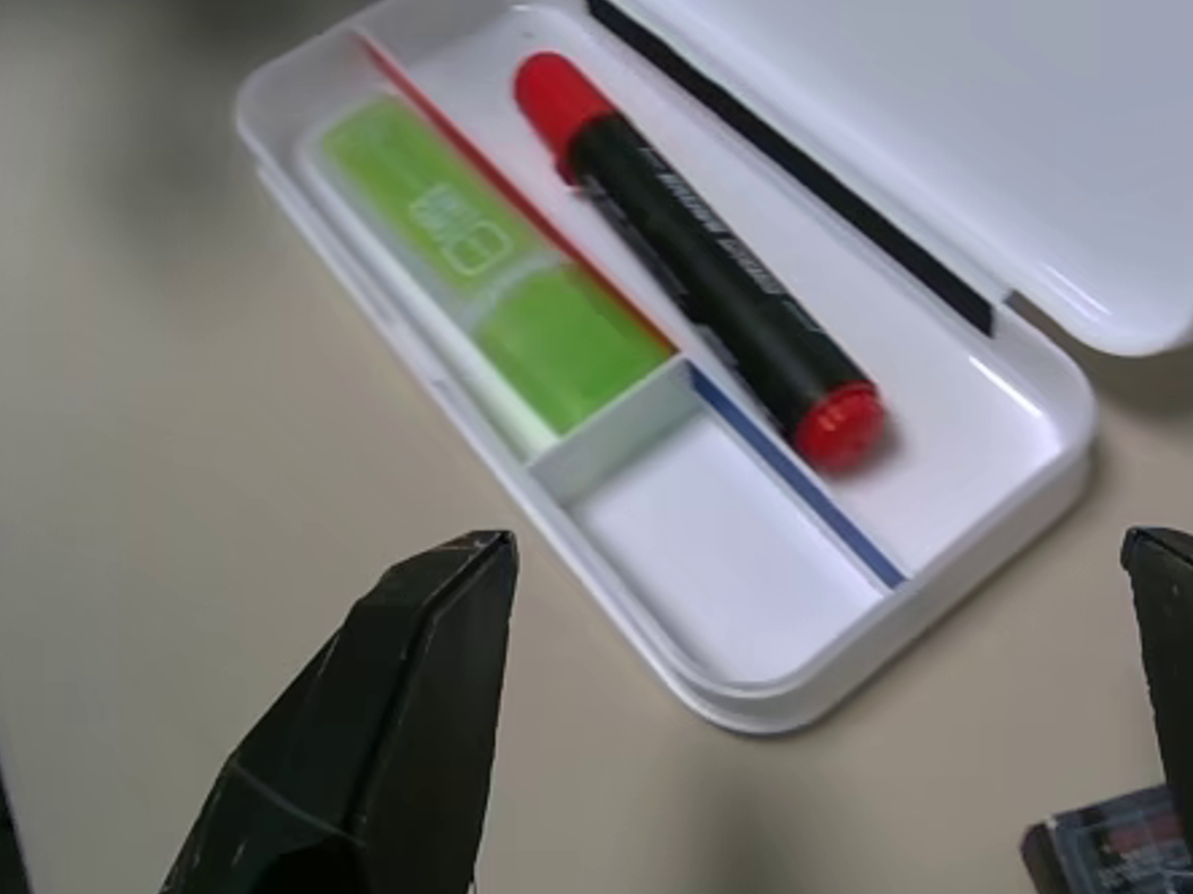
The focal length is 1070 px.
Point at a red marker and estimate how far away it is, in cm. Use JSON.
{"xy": [817, 394], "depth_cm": 18.0}
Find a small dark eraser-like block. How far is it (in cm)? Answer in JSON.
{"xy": [1110, 865], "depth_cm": 14.1}
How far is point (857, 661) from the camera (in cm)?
16.7
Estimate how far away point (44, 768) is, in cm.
18.1
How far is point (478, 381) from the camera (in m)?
0.206
